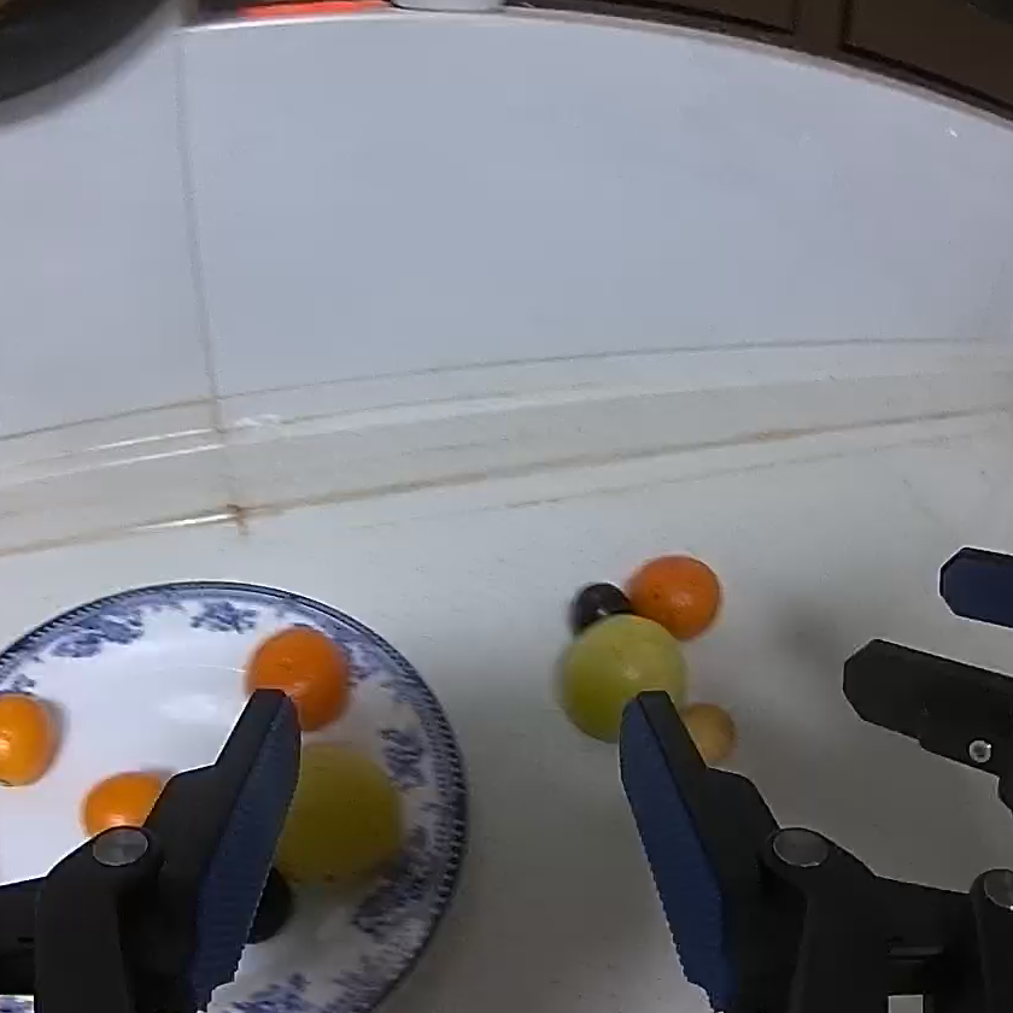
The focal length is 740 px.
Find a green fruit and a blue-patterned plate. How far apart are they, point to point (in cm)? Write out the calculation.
Green fruit: at (625, 654), depth ~ 26.6 cm
Blue-patterned plate: at (136, 675), depth ~ 29.2 cm
Gap in the image plane ~ 20.0 cm
Depth gap = 29.2 - 26.6 = 2.6 cm
Distance = sqrt(gap in the image plane**2 + depth gap**2) = sqrt(20.0**2 + 2.6**2) = 20.2 cm
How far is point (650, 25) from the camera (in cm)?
32.5
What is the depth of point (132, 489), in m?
0.361
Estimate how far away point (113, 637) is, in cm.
30.2
